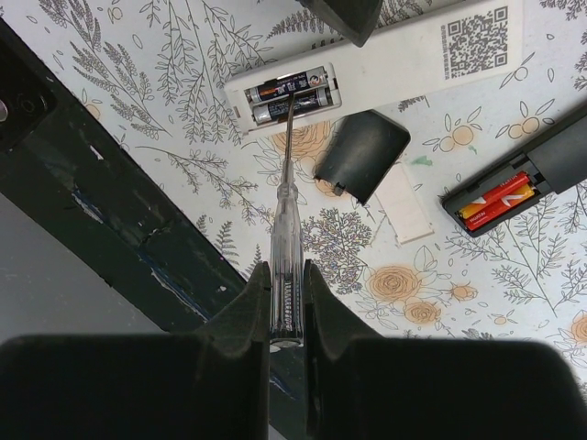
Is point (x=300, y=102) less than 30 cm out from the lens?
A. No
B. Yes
B
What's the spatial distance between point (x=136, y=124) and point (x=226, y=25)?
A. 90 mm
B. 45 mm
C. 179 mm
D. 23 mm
A
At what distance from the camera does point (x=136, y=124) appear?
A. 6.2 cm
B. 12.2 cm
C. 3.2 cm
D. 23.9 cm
D
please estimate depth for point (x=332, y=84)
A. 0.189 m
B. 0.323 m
A
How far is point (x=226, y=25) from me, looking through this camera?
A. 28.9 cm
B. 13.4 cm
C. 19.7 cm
C
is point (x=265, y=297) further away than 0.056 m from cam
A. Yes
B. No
A
